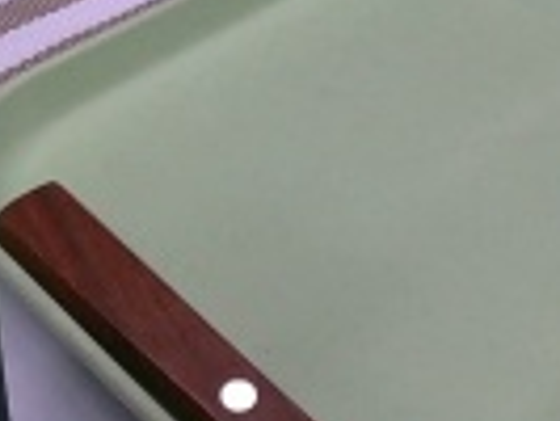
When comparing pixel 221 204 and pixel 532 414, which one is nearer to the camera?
pixel 532 414

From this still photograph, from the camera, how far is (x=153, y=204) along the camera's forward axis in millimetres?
199

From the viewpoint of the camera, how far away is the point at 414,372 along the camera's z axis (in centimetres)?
17.3

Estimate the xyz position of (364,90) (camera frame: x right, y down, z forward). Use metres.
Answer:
(0.021, -0.029, 0.226)

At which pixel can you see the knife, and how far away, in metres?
(204, 376), 0.161 metres

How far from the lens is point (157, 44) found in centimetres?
22.5

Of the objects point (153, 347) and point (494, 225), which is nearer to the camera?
point (153, 347)

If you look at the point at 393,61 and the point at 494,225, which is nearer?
the point at 494,225

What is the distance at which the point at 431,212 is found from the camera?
0.201 meters

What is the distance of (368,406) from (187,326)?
0.036m

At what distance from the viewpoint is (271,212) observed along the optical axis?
19.8 cm

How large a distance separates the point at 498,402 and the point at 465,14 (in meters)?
0.120

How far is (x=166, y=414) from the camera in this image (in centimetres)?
15.9

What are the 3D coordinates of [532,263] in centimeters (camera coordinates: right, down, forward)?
(5.5, 1.1, 19.2)

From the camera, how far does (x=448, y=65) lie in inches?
9.21

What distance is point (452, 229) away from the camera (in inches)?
7.79

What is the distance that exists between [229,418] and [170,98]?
0.090 metres

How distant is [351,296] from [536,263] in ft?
0.137
